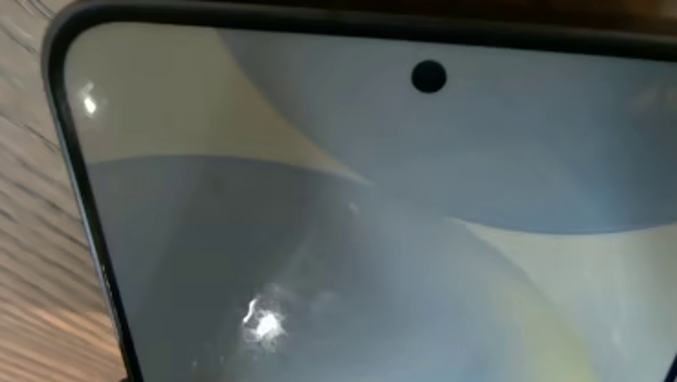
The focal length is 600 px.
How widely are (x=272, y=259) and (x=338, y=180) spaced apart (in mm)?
13

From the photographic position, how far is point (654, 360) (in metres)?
0.073

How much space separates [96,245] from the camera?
7.2 centimetres

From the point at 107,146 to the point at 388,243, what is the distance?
31mm

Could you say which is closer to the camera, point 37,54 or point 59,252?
point 37,54

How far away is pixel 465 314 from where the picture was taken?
72 millimetres

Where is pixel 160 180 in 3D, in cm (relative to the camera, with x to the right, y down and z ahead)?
(-1.9, -0.1, 6.7)

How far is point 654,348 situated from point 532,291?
19 millimetres

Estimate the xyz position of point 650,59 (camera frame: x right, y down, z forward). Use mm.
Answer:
(30, -13, 54)

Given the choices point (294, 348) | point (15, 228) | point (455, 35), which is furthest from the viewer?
point (15, 228)

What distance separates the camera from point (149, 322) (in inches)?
3.05

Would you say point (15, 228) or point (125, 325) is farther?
point (15, 228)

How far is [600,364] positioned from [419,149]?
0.130ft

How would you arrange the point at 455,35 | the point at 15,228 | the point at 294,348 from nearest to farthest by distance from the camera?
1. the point at 455,35
2. the point at 294,348
3. the point at 15,228

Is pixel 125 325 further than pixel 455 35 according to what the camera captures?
Yes

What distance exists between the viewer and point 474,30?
5.5 cm

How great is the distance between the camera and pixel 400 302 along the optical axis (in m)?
0.072

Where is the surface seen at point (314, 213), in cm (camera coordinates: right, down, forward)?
(-0.2, 0.3, 6.6)

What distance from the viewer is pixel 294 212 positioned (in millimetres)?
67

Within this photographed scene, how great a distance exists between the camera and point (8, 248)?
106mm

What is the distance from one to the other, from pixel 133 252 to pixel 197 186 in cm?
1.3

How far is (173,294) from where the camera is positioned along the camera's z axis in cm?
7.4
